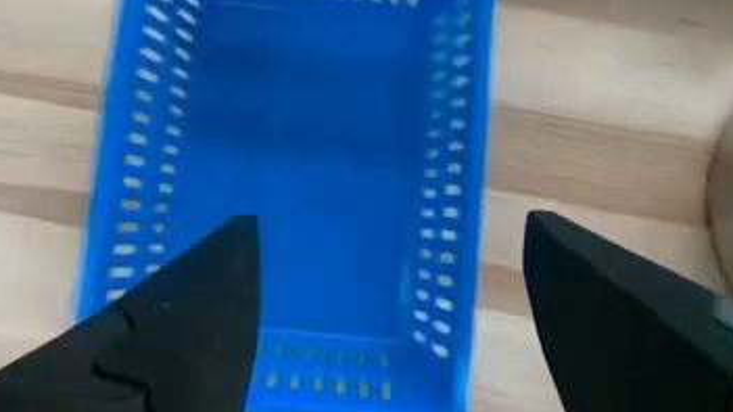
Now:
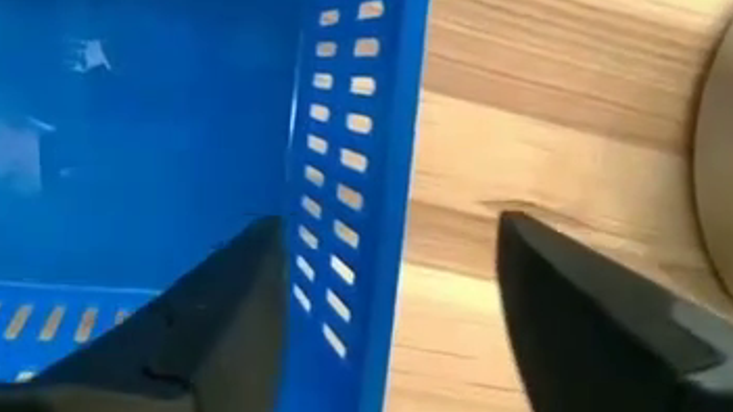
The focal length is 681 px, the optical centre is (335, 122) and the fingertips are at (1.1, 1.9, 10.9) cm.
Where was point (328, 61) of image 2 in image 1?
[431, 180]
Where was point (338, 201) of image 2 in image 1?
[440, 263]
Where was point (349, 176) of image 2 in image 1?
[446, 246]
